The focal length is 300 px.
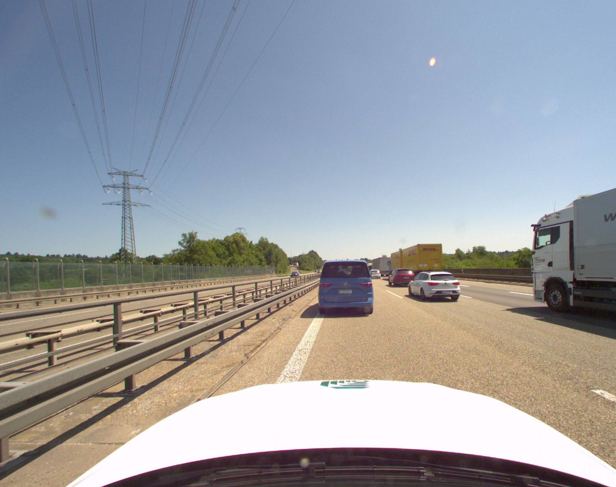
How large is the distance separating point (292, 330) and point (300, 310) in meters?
3.59

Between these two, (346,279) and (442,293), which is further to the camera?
(442,293)

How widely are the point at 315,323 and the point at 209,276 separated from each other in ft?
165

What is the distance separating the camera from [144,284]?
124ft

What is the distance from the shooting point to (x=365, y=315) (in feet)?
31.4

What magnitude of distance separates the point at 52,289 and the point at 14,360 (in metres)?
25.3

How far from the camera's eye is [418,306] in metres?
11.4

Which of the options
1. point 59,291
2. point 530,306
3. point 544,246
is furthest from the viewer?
point 59,291

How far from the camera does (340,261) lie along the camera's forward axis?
9678mm

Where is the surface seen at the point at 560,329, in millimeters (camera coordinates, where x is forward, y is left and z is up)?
(6452, -6176, -2054)

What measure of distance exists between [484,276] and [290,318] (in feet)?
96.0

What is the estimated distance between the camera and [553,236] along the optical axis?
959 centimetres

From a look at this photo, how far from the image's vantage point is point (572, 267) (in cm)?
850

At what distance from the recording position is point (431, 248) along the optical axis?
29114 mm

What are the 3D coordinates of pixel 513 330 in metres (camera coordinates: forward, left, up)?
(6.52, -4.98, -2.07)

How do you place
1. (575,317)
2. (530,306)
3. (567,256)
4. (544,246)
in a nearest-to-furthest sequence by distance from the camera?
1. (575,317)
2. (567,256)
3. (544,246)
4. (530,306)

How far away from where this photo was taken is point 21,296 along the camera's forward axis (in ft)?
79.6

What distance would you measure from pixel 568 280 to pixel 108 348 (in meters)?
12.8

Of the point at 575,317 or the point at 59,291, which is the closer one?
the point at 575,317

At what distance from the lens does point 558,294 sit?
358 inches

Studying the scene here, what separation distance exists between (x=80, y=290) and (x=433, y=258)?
33.4 meters

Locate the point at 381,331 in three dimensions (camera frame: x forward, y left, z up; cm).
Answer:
(697, -183, -213)

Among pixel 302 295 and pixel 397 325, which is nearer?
pixel 397 325
